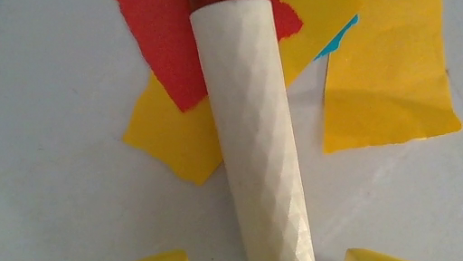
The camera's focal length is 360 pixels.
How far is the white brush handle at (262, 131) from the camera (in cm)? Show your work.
Real span: about 2.0 cm
Opposite edges: (221, 141), (291, 125)
Apparent span = sqrt((291 - 221)^2 + (141 - 125)^2) = 72 px
Distance from the camera = focal length * real span / apparent span = 360 * 2.0 / 72 = 10.0 cm
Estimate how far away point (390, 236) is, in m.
0.129
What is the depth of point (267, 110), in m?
0.097
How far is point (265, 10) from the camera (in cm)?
9.5
